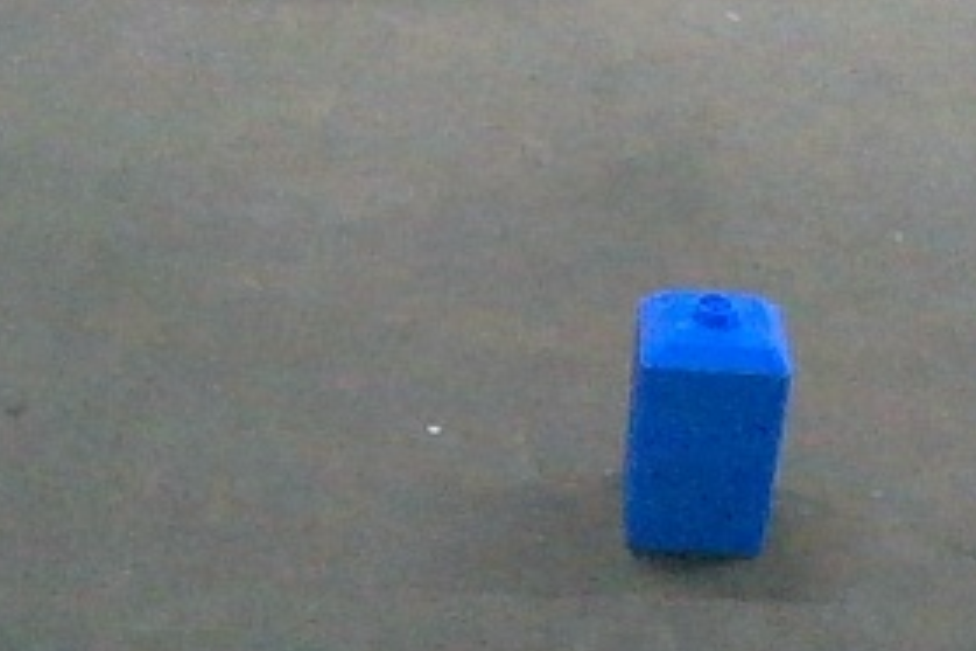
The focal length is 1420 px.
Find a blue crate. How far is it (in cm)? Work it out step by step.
Position in the image: (711, 372)
Edge pixels: (699, 554), (719, 292)
Size in the image = √((719 − 699)² + (554 − 292)²) = 263 px
Real size ≈ 8.3 cm
Distance from the camera = focal length × real size ÷ size in the image = 1420 × 8.3 ÷ 263 = 44.8 cm
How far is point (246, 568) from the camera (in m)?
0.439
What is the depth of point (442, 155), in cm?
75.9
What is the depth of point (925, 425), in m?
0.528
